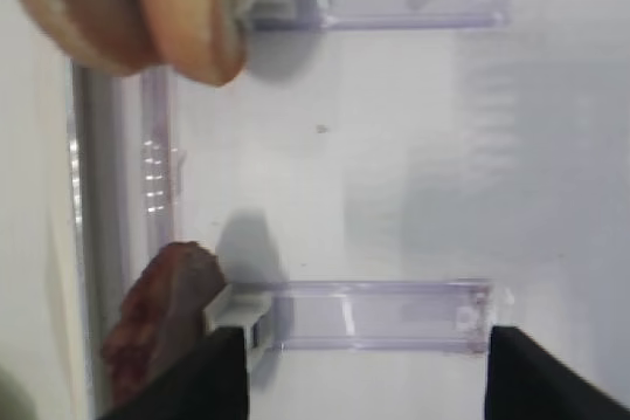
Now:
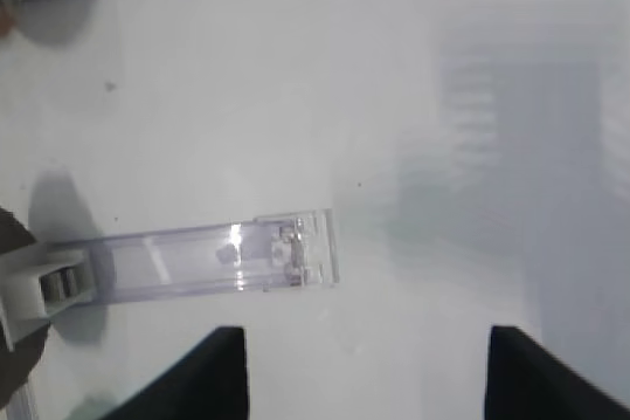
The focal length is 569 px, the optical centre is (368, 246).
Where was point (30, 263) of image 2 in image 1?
[226, 307]
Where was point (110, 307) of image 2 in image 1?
[283, 353]
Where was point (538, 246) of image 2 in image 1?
out of view
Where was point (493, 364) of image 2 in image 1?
on the gripper
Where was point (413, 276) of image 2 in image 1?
[604, 357]
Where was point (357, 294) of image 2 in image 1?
hidden
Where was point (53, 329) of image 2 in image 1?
hidden
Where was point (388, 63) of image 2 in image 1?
[618, 136]
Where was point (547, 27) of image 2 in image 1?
out of view
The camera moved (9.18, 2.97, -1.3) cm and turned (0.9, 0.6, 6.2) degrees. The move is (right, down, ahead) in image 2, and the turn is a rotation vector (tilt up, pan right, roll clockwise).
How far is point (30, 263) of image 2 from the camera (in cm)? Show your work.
Same point in image 1: (226, 307)
Lens distortion: small
Corrected for the turn = (226, 307) rotated by (-0.9, -0.6, -6.2) degrees = (227, 332)
Shift in x = 227 - 30 = 197 px
Pixels from centre = 227 - 368 = -141 px
Depth = (focal length × move right - pixels from centre × move ahead) / shift = (569 × 9.18 - (-141) × (-1.3)) / 197 = (5223.42 - 183.3) / 197 = 5040.12 / 197 = 25.6 cm
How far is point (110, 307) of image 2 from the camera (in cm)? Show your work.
Same point in image 1: (283, 353)
Lens distortion: small
Corrected for the turn = (283, 353) rotated by (-0.9, -0.6, -6.2) degrees = (289, 371)
Shift in x = 289 - 110 = 179 px
Pixels from centre = 289 - 368 = -79 px
Depth = (focal length × move right - pixels from centre × move ahead) / shift = (569 × 9.18 - (-79) × (-1.3)) / 179 = (5223.42 - 102.7) / 179 = 5120.72 / 179 = 28.6 cm
